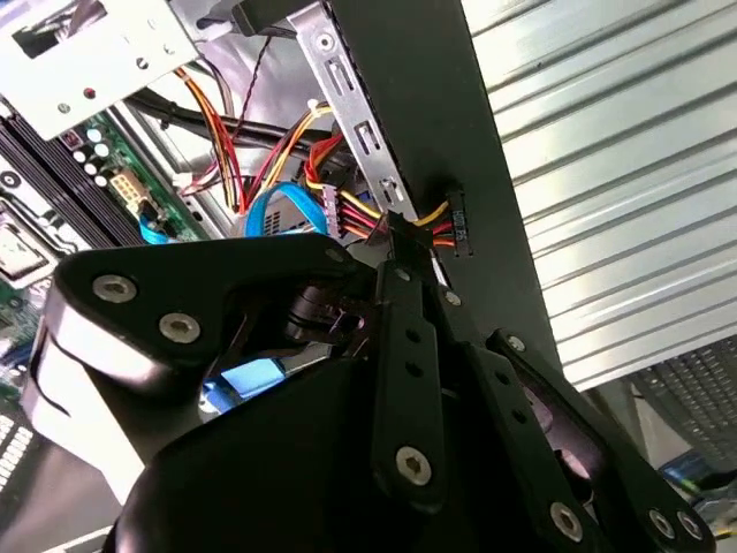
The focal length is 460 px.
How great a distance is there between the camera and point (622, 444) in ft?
0.32

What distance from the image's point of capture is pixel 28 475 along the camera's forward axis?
380mm

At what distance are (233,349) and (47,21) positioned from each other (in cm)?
11.6

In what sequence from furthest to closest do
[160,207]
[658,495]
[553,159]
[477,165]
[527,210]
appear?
[527,210], [553,159], [160,207], [477,165], [658,495]

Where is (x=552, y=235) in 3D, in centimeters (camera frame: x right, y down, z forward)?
(16.2, -3.4, 39.7)

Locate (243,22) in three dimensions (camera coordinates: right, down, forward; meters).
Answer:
(-0.036, -0.073, 0.131)

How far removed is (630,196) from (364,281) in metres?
0.35

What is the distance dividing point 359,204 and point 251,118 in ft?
0.58

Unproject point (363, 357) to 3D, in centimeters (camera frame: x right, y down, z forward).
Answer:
(-0.1, 1.7, 9.3)

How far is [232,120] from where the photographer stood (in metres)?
0.26

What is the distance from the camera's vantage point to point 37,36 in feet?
0.44

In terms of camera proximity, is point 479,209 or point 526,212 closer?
point 479,209

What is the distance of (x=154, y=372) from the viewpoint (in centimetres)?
6.7

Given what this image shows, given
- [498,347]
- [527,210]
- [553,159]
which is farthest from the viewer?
[527,210]

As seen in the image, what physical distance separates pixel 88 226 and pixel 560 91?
34.7cm

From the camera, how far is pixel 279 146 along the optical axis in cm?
25.0

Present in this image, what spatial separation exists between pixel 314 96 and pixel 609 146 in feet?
0.76

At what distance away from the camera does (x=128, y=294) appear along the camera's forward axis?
7.3 cm

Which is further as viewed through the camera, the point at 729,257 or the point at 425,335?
the point at 729,257

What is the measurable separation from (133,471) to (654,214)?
0.45 meters

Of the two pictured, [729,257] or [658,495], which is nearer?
[658,495]

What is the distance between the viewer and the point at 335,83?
0.14 metres

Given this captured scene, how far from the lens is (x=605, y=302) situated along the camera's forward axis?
1.468 ft
